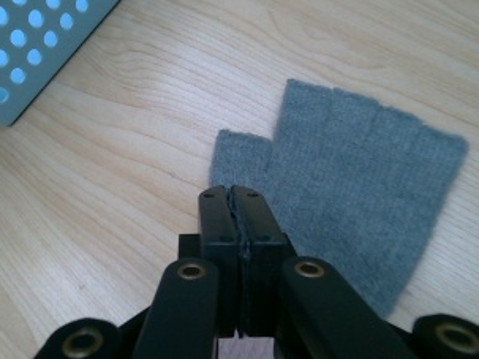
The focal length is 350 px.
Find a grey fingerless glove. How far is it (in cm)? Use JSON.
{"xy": [346, 190], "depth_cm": 16.4}
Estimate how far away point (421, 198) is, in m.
0.159
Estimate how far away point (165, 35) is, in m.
0.224
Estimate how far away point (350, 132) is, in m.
0.174
